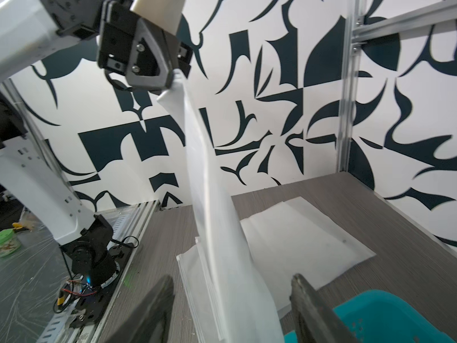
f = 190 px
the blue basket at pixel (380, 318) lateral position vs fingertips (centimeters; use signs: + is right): +18.5
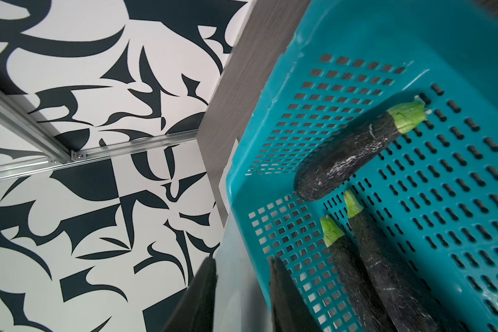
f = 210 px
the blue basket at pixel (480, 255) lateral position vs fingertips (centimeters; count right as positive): +16.6
